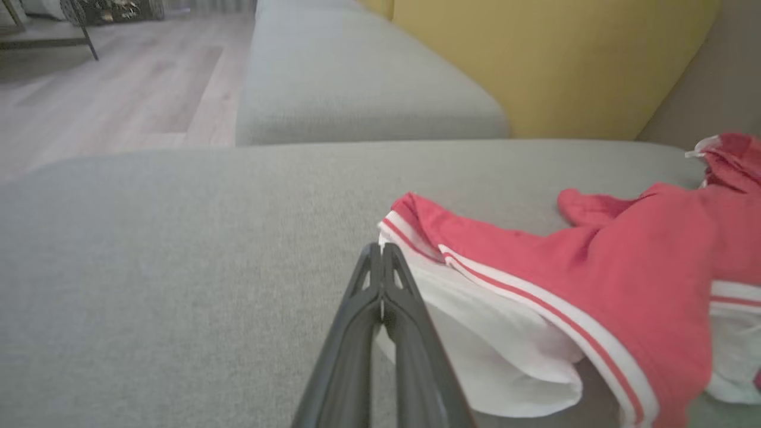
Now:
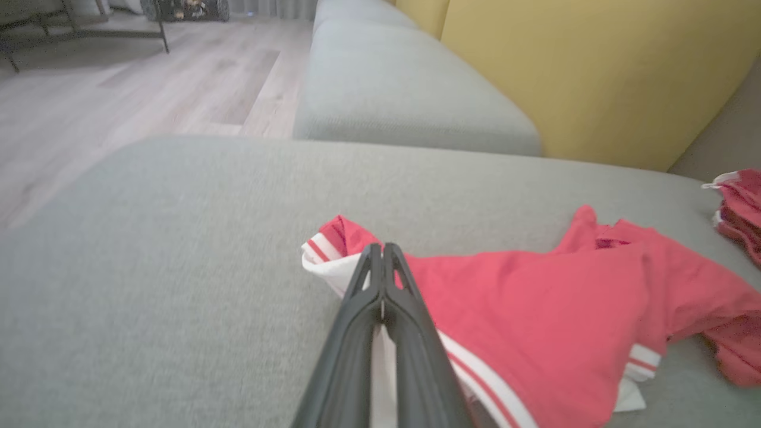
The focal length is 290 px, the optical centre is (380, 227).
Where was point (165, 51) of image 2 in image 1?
[94, 58]
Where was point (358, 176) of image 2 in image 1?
[304, 187]
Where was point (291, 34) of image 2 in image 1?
[234, 28]
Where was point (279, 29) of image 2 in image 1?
[221, 24]
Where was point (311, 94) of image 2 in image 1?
[251, 90]
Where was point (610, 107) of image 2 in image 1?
[575, 78]
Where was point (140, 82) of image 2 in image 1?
[66, 96]
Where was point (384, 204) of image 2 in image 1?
[338, 220]
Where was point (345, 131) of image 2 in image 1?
[294, 129]
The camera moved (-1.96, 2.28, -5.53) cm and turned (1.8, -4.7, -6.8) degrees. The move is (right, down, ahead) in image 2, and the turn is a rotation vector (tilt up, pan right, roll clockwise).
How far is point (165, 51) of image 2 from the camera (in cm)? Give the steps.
In image 1: (94, 58)
Lens distortion: too large to triangulate
Depth by eye ≈ 172.9 cm
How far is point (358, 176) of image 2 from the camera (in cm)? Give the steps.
In image 1: (304, 187)
Lens distortion: small
Without the rotation = (304, 187) rotated by (-1.8, 4.7, 6.8) degrees = (334, 190)
Parallax in x = 334 - 358 = -24 px
Pixels from centre = 334 - 380 = -46 px
Depth = (focal length · move right - pixels from centre · move ahead) / parallax = (290 · (-1.96) - (-46) · (-5.53)) / (-24) = (-568.4 - 254.38) / (-24) = -822.78 / (-24) = 34.3 cm
